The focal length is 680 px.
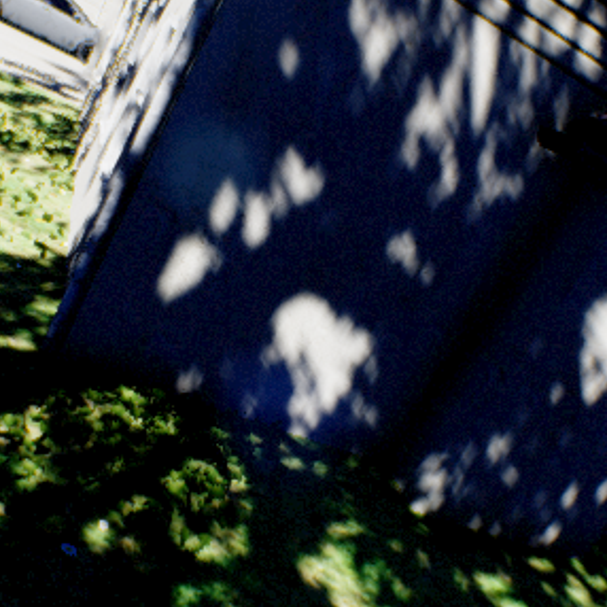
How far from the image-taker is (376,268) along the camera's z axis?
17.7 feet

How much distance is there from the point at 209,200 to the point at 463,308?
237 centimetres

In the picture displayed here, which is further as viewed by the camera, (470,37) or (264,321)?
(264,321)

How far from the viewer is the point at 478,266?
565 centimetres

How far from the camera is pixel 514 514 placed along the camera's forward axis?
618 centimetres

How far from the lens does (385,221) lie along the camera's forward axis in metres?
5.23

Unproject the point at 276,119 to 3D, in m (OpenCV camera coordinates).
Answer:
(-0.20, -1.28, 4.64)

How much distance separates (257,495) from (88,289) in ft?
6.27

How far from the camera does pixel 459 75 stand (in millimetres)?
4869

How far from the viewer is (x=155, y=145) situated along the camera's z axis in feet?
14.8

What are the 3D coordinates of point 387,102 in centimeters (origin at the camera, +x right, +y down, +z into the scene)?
(57, -142, 481)

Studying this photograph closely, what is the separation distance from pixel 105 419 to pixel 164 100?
2192 mm

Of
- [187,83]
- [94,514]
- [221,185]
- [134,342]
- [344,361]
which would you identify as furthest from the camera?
[344,361]

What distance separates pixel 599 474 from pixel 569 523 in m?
0.55

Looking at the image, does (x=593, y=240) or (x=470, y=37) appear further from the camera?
(x=593, y=240)

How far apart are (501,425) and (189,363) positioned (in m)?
2.55

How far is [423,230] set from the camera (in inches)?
211

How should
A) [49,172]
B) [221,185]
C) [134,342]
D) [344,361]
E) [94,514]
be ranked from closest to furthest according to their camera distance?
[94,514] < [221,185] < [134,342] < [344,361] < [49,172]

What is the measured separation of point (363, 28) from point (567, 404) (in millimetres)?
3379

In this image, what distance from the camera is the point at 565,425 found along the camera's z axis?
19.2 feet

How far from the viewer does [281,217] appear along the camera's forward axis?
4.97 metres

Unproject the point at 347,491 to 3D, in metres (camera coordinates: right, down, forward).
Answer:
(0.32, 1.48, 5.52)

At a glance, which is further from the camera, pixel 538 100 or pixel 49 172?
pixel 49 172
